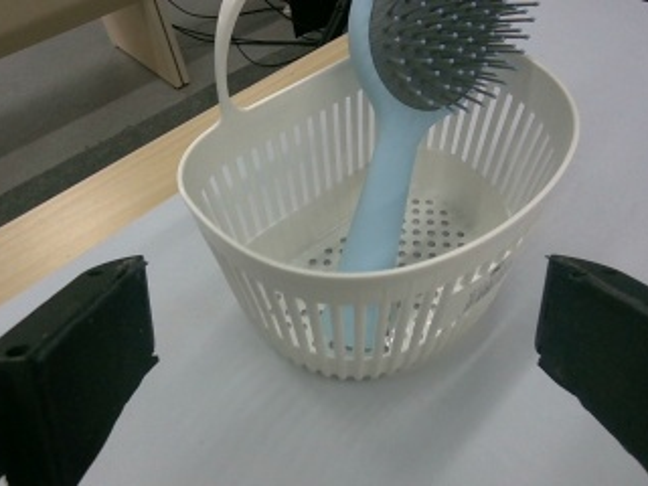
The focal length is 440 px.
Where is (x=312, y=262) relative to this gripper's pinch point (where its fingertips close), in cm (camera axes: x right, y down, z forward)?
(-1.3, 0.4, 15.1)

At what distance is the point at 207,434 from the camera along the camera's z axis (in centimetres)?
20.6

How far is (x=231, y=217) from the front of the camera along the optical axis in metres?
0.211

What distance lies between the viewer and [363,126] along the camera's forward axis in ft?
0.796

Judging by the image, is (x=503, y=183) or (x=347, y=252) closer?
(x=347, y=252)

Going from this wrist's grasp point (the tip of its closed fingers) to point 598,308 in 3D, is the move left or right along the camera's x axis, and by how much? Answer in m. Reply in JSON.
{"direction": "right", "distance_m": 0.043}

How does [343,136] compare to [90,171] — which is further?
[90,171]

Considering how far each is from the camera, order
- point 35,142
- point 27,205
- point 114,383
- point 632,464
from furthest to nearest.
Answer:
point 35,142, point 27,205, point 632,464, point 114,383

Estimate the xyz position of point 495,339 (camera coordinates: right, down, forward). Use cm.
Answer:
(8.8, 5.0, 23.0)

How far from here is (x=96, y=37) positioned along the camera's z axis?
6.448 ft

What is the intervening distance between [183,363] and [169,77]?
167.4cm

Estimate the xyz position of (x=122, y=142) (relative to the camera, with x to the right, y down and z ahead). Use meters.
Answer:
(-0.690, -0.343, 1.477)

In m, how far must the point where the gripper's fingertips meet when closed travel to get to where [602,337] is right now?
0.056

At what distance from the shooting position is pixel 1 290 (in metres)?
0.295

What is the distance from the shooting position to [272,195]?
0.228 m

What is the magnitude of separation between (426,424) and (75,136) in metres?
1.663

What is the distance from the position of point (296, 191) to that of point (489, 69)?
114 mm

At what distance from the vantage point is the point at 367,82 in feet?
0.620

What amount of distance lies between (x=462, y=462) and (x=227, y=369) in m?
0.120

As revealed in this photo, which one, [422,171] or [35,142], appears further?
[35,142]

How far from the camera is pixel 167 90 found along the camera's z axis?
1.667 metres

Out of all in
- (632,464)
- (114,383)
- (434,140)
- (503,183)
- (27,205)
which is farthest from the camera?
(27,205)

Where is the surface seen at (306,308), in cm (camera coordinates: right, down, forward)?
(-0.6, 2.4, 16.2)

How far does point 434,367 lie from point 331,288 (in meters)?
0.109

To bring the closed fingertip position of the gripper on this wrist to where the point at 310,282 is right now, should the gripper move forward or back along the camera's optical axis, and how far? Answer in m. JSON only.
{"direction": "forward", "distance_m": 0.026}

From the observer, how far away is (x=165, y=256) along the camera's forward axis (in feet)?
0.903

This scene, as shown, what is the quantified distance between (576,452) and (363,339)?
0.112 m
